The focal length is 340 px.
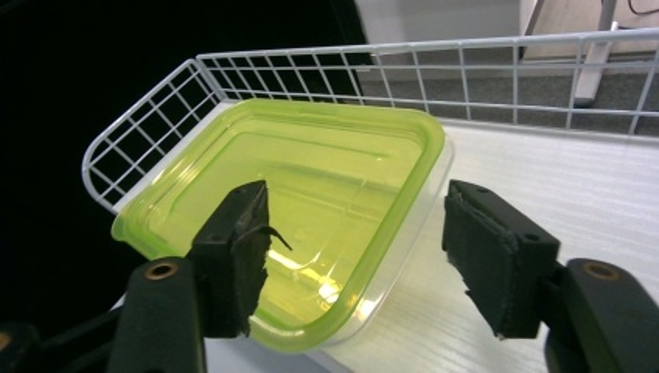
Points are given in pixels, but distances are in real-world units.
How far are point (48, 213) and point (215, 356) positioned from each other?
0.956 m

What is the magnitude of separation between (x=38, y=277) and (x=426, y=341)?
1311mm

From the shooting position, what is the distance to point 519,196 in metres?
0.158

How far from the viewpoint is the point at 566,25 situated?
1.506 m

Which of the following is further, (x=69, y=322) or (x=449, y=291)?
(x=69, y=322)

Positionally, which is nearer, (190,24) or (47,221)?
(47,221)

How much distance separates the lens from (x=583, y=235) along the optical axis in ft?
0.448

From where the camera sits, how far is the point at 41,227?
100.6cm

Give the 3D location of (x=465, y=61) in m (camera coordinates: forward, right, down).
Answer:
(1.668, 0.678, -0.619)

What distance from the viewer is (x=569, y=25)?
1497 mm

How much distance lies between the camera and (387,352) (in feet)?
0.440

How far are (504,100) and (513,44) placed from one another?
56.86 inches

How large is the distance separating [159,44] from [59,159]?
48.8cm

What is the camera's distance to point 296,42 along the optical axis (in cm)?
153.7

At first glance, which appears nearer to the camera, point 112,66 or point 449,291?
point 449,291

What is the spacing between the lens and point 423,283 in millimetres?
148

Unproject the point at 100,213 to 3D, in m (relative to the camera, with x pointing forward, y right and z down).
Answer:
(1.128, -0.768, 0.093)
